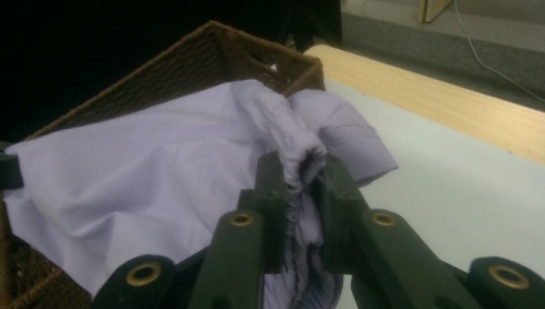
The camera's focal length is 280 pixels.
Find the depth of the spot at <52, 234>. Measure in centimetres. 16.7 cm
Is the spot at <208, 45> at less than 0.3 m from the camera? no
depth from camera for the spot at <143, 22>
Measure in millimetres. 1019 mm
